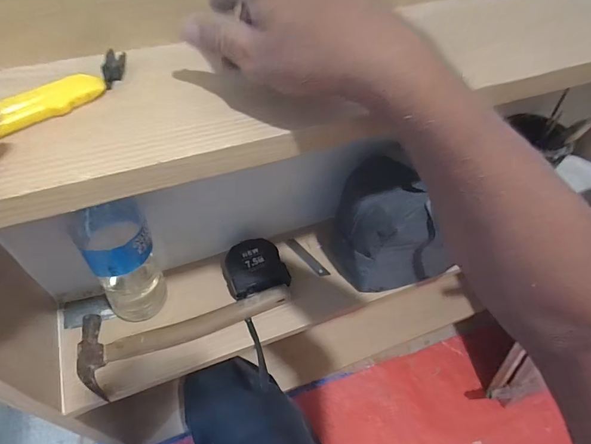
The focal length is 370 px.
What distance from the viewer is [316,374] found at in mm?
801

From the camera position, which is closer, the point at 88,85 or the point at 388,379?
the point at 88,85

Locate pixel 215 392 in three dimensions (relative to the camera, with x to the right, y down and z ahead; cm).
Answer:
(-13.9, 29.4, 61.0)

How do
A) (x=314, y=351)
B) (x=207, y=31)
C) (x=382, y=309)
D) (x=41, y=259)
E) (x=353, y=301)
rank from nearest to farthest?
1. (x=207, y=31)
2. (x=41, y=259)
3. (x=353, y=301)
4. (x=314, y=351)
5. (x=382, y=309)

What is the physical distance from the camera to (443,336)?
1.047 m

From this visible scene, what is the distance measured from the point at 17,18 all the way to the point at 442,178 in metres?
0.305

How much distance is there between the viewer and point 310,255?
1.969 ft

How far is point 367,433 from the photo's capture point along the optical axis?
0.854 metres

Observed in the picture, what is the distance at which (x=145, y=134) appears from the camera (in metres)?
0.230

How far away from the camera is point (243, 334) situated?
19.69 inches

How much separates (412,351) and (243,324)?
26.33 inches

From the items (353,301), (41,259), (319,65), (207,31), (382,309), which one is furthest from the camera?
(382,309)

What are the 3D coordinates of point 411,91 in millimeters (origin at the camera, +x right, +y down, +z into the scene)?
(57, -65, 189)

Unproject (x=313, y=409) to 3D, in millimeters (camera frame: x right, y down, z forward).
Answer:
(42, 451, 864)

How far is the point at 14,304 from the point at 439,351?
0.940 m

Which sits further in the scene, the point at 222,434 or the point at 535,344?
the point at 222,434

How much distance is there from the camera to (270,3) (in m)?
0.199

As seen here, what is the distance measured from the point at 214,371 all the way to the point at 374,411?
45.1 centimetres

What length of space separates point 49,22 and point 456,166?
293 mm

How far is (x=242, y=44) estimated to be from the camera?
0.216 m

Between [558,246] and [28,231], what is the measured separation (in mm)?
514

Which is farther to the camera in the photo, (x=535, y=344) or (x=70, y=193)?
(x=535, y=344)

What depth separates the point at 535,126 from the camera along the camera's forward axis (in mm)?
658
